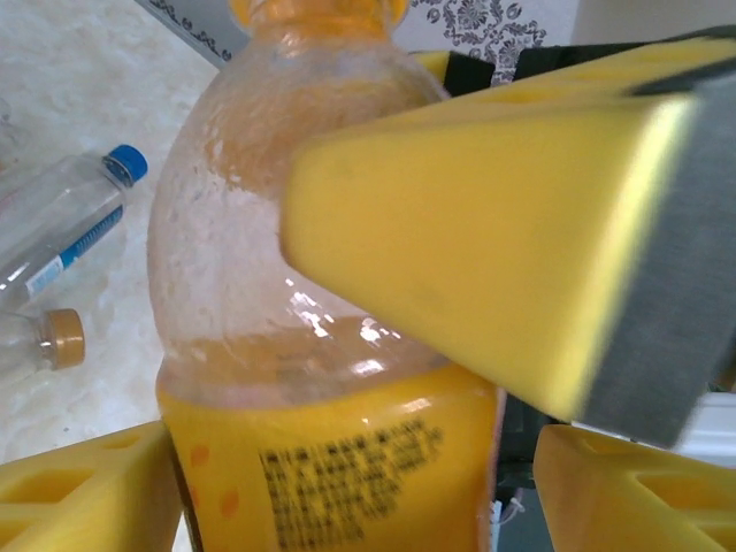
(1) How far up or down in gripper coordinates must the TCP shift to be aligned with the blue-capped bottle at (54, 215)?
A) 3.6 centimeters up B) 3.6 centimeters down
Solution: B
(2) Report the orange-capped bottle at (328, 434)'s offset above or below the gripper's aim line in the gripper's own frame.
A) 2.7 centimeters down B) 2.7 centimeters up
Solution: B
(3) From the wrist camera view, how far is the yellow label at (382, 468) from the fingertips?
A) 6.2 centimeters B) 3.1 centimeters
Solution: B
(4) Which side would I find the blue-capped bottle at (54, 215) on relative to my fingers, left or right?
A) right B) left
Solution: B
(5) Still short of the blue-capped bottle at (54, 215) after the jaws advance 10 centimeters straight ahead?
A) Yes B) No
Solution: A
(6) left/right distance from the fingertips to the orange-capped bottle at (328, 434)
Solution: 0.5 centimeters left
